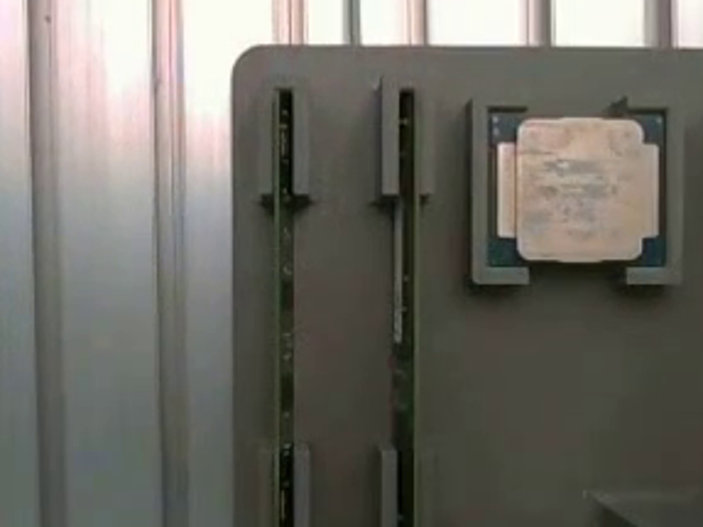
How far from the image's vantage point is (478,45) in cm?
31.0

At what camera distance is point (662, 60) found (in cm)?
31.3

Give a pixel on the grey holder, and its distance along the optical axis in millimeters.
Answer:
[552,425], 304 millimeters

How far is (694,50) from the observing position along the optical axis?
0.314 meters

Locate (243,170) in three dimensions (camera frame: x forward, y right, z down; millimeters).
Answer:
(306, -34, -29)

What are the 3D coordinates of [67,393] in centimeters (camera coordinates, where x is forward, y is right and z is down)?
(30.4, -9.1, 4.2)

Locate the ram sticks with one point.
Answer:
[402, 317]

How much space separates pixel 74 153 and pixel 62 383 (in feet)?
0.243

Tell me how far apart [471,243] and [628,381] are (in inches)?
2.65

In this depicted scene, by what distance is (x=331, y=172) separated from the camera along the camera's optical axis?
304 mm

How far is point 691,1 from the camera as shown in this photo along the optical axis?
12.67 inches

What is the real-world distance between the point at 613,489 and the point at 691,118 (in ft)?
0.392

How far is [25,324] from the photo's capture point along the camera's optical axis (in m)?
0.305

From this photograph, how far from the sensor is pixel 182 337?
0.308 meters

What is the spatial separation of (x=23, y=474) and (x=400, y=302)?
13.3 cm

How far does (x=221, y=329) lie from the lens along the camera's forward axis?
0.307 m
